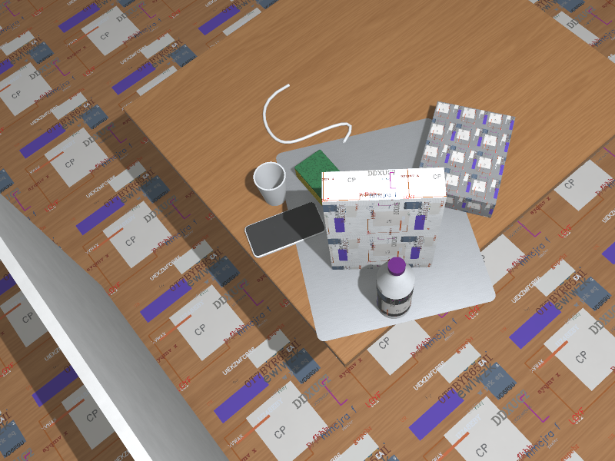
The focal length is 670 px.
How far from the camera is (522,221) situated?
2043 millimetres

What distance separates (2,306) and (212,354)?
2.261ft

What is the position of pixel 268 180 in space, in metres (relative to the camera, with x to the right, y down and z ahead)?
(-0.082, -0.106, 1.413)

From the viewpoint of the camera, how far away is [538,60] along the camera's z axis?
1.518 meters

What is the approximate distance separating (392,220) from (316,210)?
0.292m

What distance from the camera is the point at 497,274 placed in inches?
78.01

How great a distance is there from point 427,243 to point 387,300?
129 mm

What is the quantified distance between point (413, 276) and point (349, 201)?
0.205 metres

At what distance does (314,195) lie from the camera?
141.6cm

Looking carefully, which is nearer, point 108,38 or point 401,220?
point 401,220

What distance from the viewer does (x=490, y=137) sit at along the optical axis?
1377mm

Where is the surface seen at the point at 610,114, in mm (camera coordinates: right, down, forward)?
(651, -250, 1444)

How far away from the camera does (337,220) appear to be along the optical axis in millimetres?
1139

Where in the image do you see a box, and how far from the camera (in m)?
(383, 216), 1.124 m

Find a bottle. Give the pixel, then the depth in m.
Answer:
[394,288], 1.164 m

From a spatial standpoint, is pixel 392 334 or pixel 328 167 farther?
pixel 392 334

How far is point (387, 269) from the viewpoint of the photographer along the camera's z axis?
3.796ft

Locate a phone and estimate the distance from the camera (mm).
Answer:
(284, 230), 1391 mm

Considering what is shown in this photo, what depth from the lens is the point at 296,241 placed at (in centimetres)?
137.8

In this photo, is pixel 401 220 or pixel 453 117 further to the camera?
pixel 453 117
